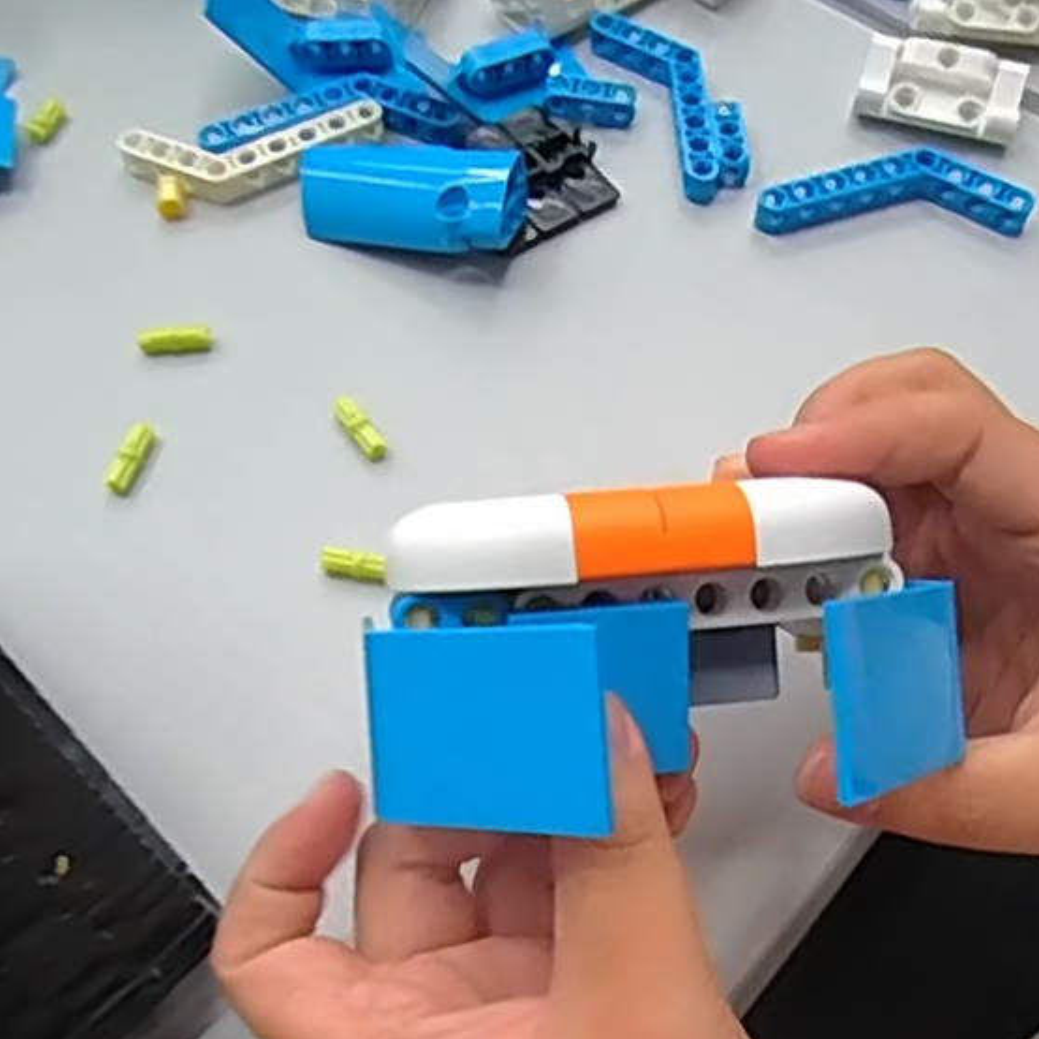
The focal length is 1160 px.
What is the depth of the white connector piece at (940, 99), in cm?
37.5
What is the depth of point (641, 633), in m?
0.170
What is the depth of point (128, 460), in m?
0.310
